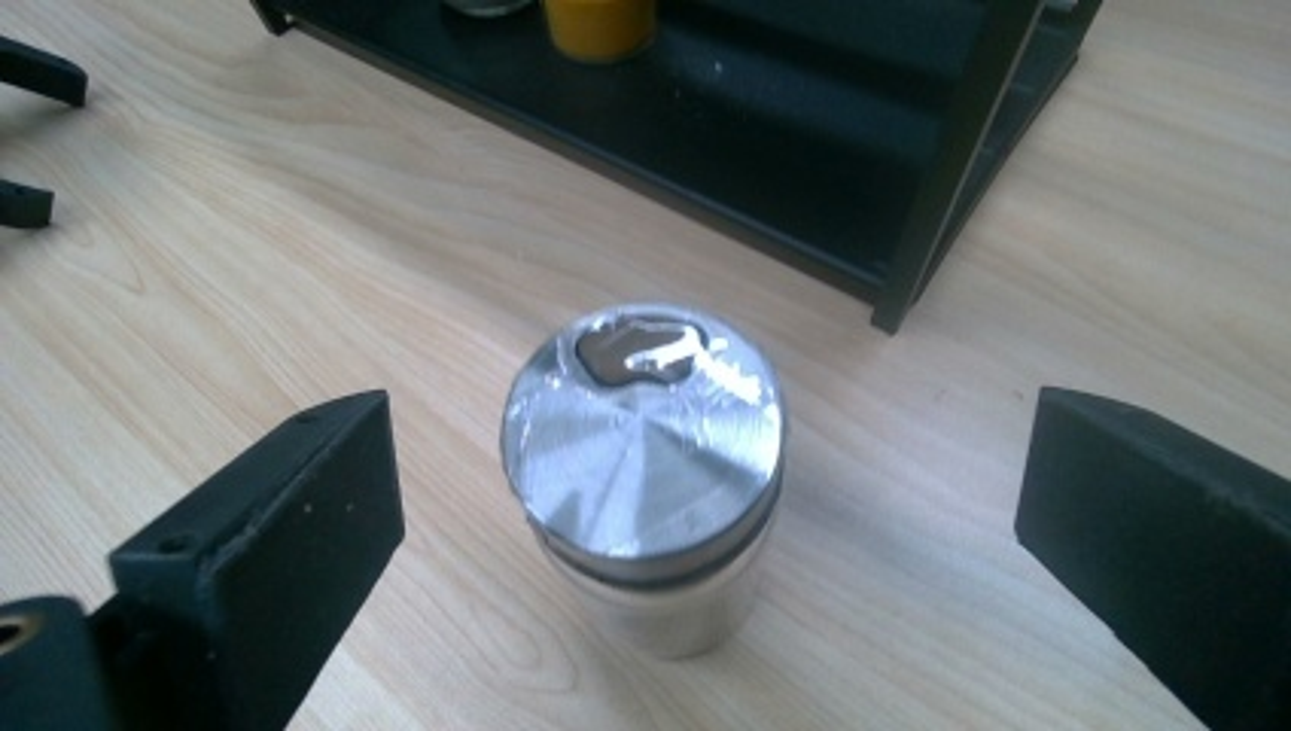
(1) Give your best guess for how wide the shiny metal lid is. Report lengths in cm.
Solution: 5.2 cm
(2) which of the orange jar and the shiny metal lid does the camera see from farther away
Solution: the orange jar
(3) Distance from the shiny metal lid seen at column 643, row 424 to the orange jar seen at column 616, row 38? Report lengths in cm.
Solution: 28.0 cm
